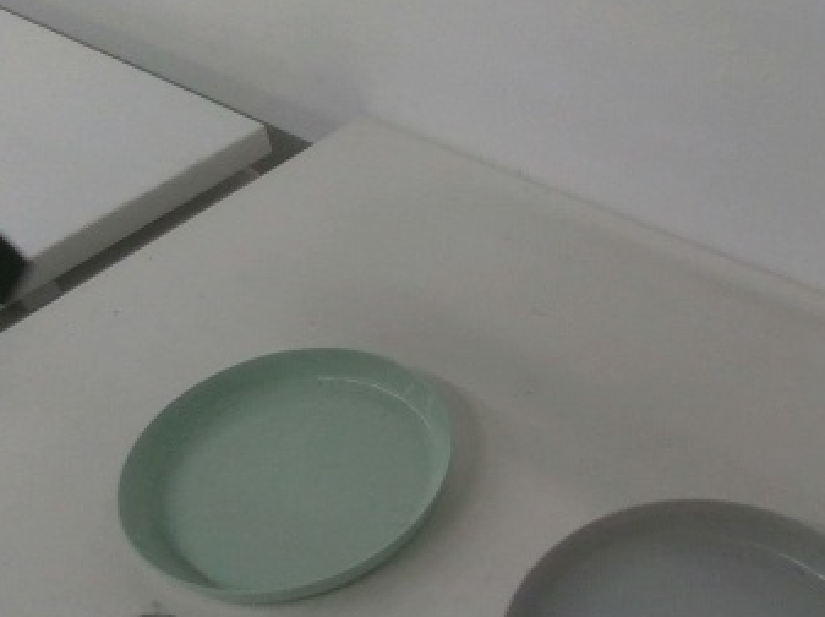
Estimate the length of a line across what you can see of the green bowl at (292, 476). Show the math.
Actual size ≈ 18.4 cm
Edge pixels: (126, 530), (449, 423)
Size in the image = √((449 - 126)² + (530 - 423)²) = 340 px
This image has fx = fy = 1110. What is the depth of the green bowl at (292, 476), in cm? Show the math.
Depth = focal length · actual size / size in the image = 1110 · 18.4 / 340 = 60.1 cm
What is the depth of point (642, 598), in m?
0.543
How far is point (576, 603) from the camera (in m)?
0.545
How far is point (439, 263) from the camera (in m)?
0.747
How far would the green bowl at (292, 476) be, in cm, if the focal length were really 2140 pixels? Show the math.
Depth = focal length · actual size / size in the image = 2140 · 18.4 / 340 = 115.8 cm
